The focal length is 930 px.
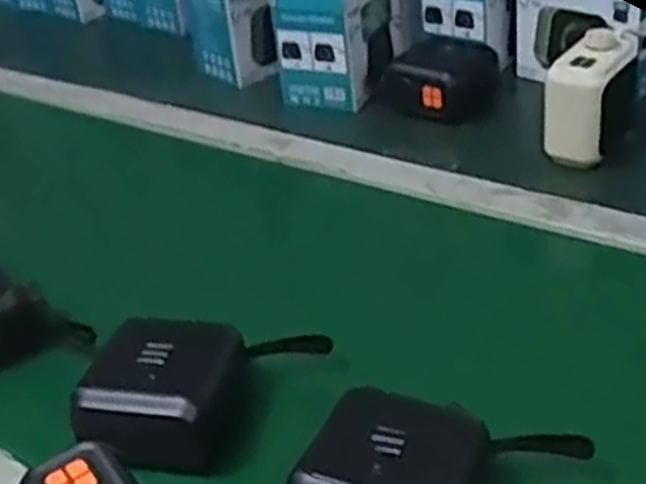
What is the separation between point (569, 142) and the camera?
0.79 meters

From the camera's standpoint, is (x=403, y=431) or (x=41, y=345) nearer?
(x=403, y=431)

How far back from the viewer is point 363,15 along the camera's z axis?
943 mm

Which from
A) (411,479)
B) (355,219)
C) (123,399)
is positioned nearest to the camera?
(411,479)

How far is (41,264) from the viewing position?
105.7 centimetres

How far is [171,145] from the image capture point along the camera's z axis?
99.7 cm

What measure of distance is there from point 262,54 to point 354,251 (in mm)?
242

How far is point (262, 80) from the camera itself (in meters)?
1.05

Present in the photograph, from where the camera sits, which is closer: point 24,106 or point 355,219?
point 355,219

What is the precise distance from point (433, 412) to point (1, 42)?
116.3 centimetres

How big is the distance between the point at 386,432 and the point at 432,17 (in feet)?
1.97

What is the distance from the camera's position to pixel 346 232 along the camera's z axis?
3.309ft

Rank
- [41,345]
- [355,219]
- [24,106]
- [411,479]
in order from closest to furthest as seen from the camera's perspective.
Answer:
1. [411,479]
2. [41,345]
3. [355,219]
4. [24,106]

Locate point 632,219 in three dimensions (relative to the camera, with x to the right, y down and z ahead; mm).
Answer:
(244, -18, 734)

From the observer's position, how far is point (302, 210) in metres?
1.02

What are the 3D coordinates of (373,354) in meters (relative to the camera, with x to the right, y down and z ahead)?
(0.057, 0.126, 1.047)

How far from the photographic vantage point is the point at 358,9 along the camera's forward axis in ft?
3.00

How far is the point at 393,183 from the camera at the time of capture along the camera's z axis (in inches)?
33.15

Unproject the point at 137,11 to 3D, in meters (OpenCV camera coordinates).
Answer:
(-0.250, -0.311, 1.251)

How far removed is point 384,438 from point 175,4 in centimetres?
82.3

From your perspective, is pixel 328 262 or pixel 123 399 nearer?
pixel 123 399

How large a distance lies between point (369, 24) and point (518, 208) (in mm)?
292

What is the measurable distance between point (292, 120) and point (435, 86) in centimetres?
20.2
